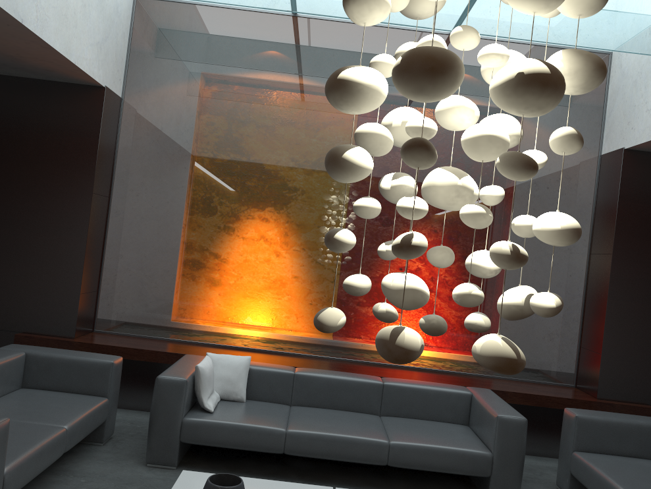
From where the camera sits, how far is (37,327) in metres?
5.49

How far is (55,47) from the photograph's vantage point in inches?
177

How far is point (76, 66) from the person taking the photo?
16.1 feet

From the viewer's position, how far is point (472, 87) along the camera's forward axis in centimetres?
605

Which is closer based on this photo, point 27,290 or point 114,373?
point 114,373

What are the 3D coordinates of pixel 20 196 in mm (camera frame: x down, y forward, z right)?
(-457, 5503, -2879)

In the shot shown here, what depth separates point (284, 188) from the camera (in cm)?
602

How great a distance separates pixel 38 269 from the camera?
18.0ft

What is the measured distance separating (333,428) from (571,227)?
3348 mm

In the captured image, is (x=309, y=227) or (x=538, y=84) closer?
(x=538, y=84)

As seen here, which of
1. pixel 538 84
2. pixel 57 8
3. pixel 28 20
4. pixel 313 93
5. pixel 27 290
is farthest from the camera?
pixel 313 93

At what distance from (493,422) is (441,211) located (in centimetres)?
239

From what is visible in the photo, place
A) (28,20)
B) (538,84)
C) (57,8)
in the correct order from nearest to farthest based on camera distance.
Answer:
(538,84) → (28,20) → (57,8)

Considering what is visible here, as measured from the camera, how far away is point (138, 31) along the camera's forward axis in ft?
19.7

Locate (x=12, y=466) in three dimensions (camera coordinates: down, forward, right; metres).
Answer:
(1.17, 3.08, -1.65)

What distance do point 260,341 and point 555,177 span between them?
348 centimetres

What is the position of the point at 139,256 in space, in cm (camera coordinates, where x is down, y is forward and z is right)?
(12, 599, -191)

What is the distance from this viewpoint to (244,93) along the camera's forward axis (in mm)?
6022

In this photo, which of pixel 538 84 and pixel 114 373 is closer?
pixel 538 84

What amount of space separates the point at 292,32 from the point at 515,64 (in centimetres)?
519

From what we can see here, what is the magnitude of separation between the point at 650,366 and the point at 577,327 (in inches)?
29.4

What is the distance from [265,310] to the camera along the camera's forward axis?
5997mm

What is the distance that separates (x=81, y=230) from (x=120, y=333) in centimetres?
116
